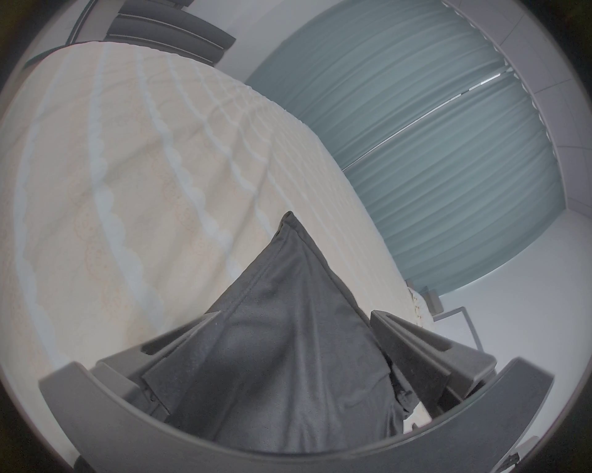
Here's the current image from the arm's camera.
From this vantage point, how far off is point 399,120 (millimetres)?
Point 399,120 sits about 1033 millimetres away.
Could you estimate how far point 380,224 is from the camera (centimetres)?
Close to 141 centimetres.
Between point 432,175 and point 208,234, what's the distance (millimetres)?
Close to 1659 millimetres.
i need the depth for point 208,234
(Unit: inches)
It's roughly 5 inches from the lens.
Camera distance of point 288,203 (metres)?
Around 0.26 metres.
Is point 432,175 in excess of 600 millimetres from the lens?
yes
